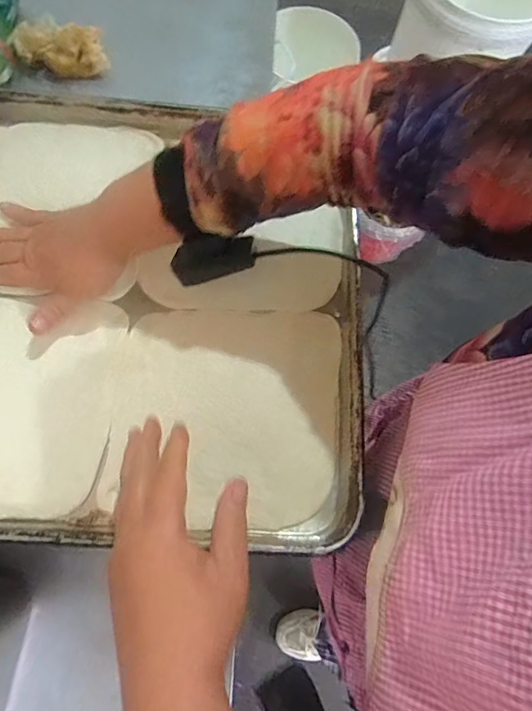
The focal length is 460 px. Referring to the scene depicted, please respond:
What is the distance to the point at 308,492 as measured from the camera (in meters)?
0.388

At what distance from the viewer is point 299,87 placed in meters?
0.286

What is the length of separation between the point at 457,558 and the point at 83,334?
1.055 ft

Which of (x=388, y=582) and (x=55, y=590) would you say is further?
(x=55, y=590)

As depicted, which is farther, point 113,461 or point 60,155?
point 60,155

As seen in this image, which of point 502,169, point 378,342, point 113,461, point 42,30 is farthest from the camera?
point 378,342

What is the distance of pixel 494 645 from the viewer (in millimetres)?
208

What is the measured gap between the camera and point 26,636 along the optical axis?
0.463 meters

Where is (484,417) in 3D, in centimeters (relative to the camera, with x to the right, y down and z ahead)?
(12.0, 3.3, 26.0)

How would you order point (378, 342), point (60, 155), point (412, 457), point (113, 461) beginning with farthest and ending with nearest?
point (378, 342), point (60, 155), point (113, 461), point (412, 457)

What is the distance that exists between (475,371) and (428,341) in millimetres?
1183

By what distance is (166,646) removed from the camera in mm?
243

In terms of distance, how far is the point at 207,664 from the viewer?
242 millimetres

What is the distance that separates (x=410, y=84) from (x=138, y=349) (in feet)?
0.933

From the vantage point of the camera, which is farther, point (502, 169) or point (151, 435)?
point (151, 435)

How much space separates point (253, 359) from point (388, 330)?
1.071 metres

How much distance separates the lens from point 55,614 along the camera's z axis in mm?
476

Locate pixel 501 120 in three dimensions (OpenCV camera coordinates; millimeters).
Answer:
(116, -117, 223)

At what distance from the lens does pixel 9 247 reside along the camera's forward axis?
39.2cm

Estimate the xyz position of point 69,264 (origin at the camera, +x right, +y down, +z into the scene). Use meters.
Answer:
(-0.157, -0.073, 0.355)

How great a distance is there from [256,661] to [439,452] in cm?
108.2

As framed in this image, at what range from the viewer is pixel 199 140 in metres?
0.309

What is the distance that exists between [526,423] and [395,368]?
1206mm
